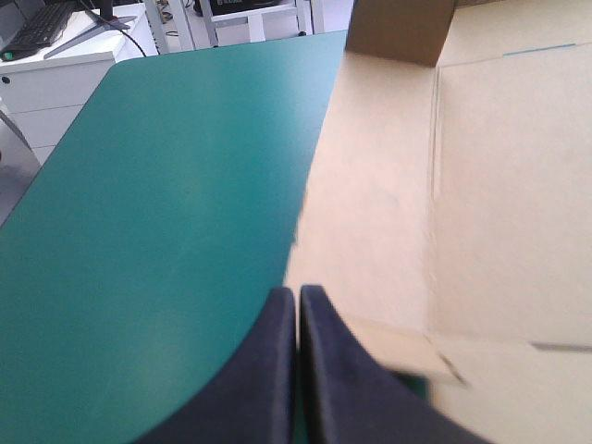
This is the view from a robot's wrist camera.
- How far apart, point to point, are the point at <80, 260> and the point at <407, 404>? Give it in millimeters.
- Around 381 mm.
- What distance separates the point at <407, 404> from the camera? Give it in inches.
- Around 2.6 in.
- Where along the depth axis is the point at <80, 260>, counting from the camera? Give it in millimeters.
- Around 393 mm.
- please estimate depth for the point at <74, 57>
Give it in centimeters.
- Around 174.6 cm.
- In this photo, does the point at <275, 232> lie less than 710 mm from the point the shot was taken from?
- Yes.
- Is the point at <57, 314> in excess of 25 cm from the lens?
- Yes.
